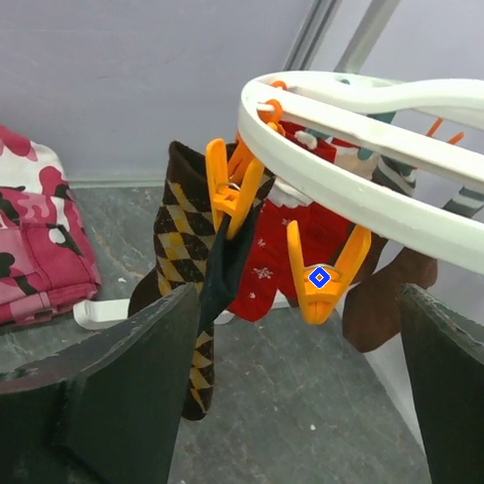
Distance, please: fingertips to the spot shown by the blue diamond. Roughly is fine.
Approx. 42 mm
